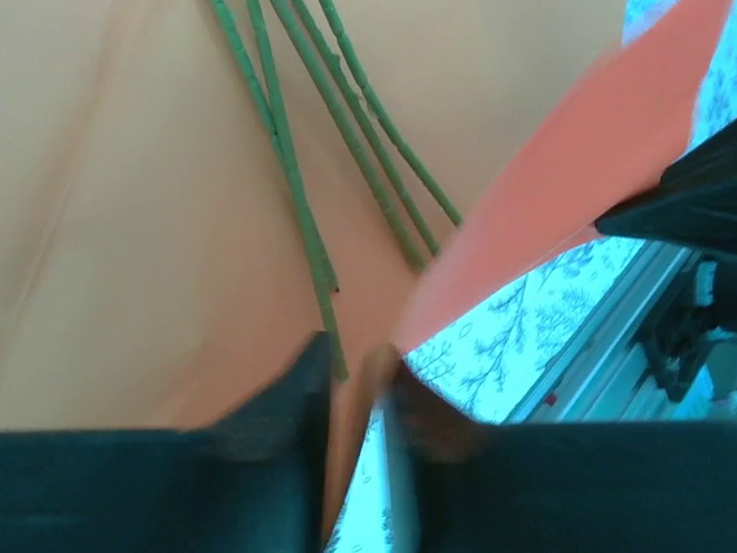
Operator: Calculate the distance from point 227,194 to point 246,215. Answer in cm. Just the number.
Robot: 1.1
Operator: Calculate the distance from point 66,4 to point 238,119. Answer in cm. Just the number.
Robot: 6.6
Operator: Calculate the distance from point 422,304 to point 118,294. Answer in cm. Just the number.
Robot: 13.5
